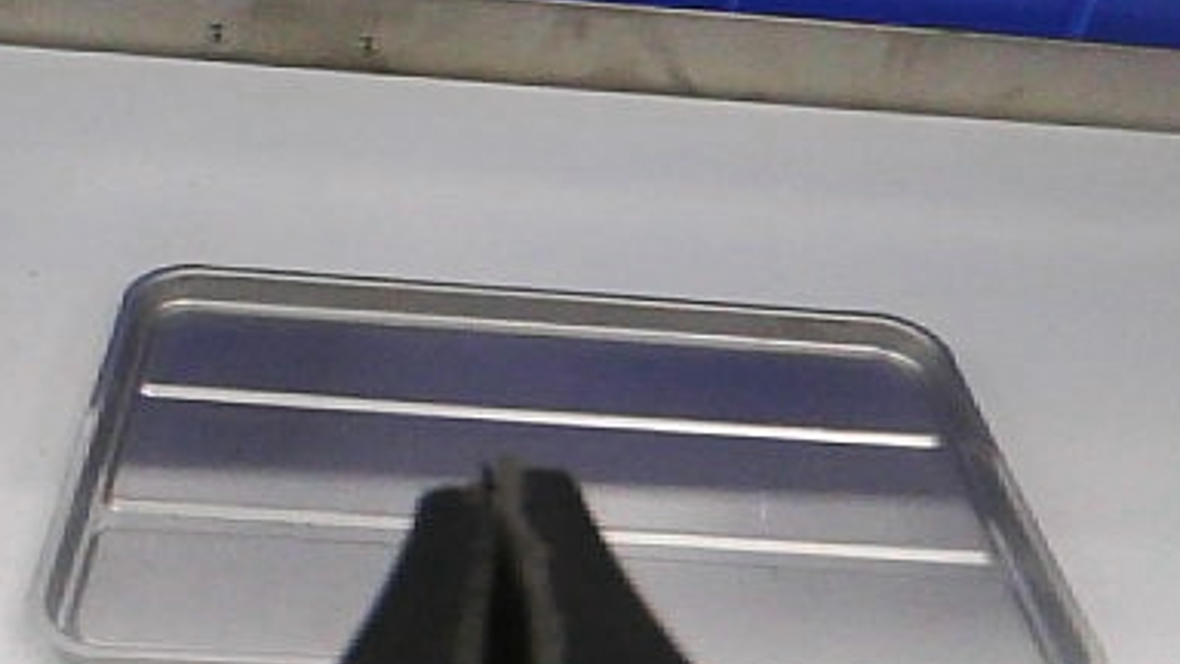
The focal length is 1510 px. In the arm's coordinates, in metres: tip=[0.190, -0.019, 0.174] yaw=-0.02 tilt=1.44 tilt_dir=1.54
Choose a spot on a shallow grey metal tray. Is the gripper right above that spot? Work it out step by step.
Shallow grey metal tray: pixel (794, 478)
Spot straight below the gripper: below the image
Offset right in the image ≈ 0.092 m
Offset up in the image ≈ 0.226 m
Image right, in the arm's axes = (cos(yaw), sin(yaw)) = (cos(-0.02), sin(-0.02)) = (1.000, -0.020)
Image up, in the arm's axes = (-sin(yaw), cos(yaw)) = (0.020, 1.000)
Move = offset right · image right + offset up · image up = 0.092 · (1.000, -0.020) + 0.226 · (0.020, 1.000) = (0.097, 0.224) m
Goal = tip + move = (0.190, -0.019) + (0.097, 0.224) = (0.287, 0.205) m
Distance to move = √(0.097² + 0.224²) = 0.244 m
Lined up (within 0.02 m)? 0.244 ≥ 0.02, so no
